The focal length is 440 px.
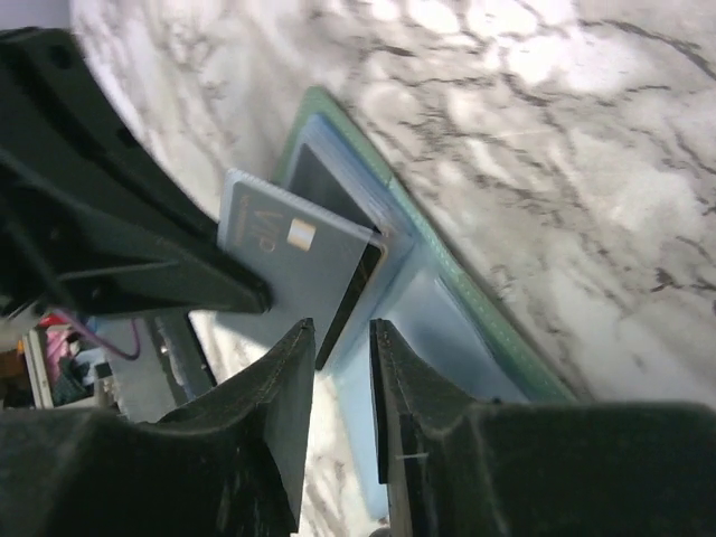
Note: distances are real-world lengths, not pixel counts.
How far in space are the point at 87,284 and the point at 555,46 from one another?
184mm

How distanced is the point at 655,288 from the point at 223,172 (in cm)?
24.3

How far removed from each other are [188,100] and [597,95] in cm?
27.1

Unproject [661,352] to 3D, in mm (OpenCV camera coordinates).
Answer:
(71, 19, 102)

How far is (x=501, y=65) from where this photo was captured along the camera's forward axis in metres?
0.119

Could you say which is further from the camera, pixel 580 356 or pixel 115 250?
pixel 115 250

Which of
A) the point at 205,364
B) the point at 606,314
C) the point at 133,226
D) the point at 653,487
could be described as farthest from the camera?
the point at 205,364

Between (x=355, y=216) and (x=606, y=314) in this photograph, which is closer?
(x=606, y=314)

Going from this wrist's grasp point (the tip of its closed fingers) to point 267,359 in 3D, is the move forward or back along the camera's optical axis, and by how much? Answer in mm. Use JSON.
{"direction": "back", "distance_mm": 43}

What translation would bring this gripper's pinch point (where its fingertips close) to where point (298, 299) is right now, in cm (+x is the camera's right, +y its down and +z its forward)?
(-1.9, -0.9, 2.6)

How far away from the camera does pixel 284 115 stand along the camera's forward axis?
0.680ft

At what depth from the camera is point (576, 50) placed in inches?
4.09

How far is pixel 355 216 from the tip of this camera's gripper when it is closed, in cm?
3.9

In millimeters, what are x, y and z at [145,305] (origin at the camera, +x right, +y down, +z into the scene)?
(-90, 14, 183)

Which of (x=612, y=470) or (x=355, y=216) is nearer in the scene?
(x=612, y=470)

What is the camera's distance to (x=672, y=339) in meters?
0.100

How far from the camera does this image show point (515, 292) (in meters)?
0.130

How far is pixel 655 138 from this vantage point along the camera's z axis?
0.095m

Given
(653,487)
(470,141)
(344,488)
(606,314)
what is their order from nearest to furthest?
(653,487), (606,314), (470,141), (344,488)

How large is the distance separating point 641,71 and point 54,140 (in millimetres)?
171

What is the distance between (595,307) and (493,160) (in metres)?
0.049

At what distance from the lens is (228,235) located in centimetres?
16.1

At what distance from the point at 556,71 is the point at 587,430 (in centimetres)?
10.3

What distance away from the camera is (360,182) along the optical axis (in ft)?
0.511

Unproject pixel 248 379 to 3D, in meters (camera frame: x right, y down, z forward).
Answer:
(-0.024, 0.023, 0.093)

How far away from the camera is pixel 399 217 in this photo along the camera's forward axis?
0.153 m

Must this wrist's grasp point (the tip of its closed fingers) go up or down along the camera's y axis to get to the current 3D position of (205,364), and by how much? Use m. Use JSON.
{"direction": "down", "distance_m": 0.062}
